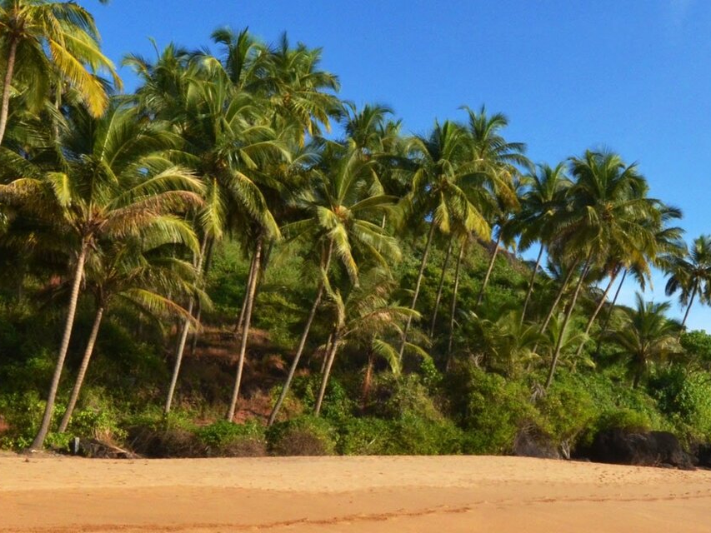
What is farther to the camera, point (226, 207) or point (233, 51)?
point (233, 51)

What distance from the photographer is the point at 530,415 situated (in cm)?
2254

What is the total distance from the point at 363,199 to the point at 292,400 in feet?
19.2

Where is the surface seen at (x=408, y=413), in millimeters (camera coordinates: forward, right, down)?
(20851, 1307, 3544)

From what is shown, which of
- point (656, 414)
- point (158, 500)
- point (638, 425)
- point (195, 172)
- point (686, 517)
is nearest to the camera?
point (158, 500)

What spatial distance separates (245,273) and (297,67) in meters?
8.02

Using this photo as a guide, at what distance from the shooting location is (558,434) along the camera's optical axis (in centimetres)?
2360

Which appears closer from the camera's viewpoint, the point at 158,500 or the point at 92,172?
the point at 158,500

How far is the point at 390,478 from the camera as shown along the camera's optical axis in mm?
13393

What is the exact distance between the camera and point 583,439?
84.0 feet

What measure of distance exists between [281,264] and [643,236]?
12.3 m

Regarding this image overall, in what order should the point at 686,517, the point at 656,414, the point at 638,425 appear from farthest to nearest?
the point at 656,414 → the point at 638,425 → the point at 686,517

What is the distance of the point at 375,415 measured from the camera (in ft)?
72.7

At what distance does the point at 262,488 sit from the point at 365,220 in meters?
12.6

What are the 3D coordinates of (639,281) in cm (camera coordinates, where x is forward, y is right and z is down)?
(3678, 1233, 67)

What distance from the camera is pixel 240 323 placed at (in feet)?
85.5

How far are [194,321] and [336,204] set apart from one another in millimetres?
4302

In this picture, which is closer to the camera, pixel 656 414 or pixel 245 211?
pixel 245 211

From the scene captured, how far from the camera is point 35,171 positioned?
16.0 m

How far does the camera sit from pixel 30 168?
15965 mm

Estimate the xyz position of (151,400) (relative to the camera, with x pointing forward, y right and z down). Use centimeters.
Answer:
(2084, -478, 316)

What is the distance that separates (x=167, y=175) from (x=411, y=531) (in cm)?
966

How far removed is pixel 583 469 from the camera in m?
18.9
